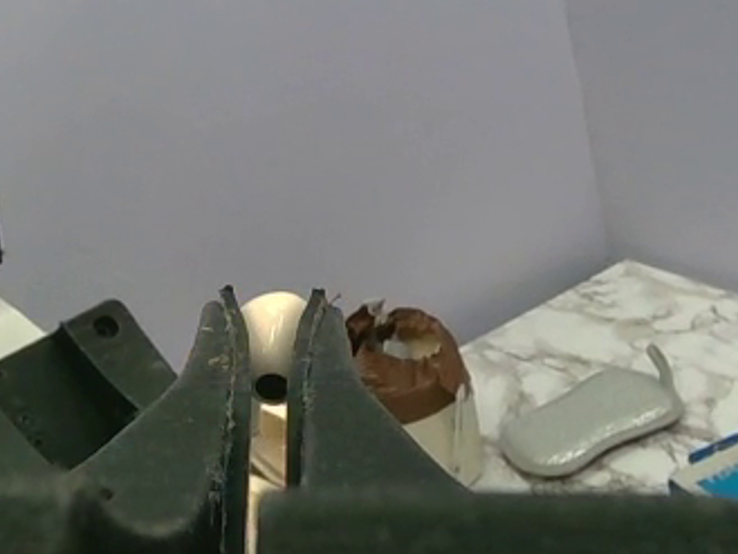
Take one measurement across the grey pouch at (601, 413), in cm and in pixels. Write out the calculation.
Physical size ≈ 15.7 cm
Endpoints: (509, 458), (671, 381)
Size in the image = √((671 − 509)² + (458 − 381)²) = 179 px
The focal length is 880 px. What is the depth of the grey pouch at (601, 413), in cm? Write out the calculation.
Distance from the camera = focal length × physical size ÷ size in the image = 880 × 15.7 ÷ 179 = 77.2 cm
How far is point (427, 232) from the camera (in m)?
0.926
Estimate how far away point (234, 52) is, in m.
0.800
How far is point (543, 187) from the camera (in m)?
0.985
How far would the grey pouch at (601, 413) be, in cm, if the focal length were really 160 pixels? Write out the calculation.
Distance from the camera = focal length × physical size ÷ size in the image = 160 × 15.7 ÷ 179 = 14.0 cm
